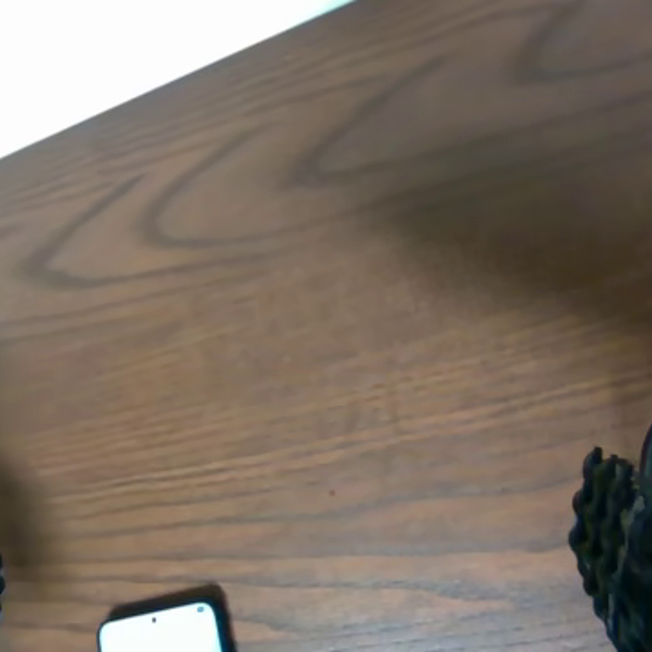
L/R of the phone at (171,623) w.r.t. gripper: Left
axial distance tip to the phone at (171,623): 0.138 metres
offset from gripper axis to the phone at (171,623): 0.049 metres to the left, 0.195 metres down
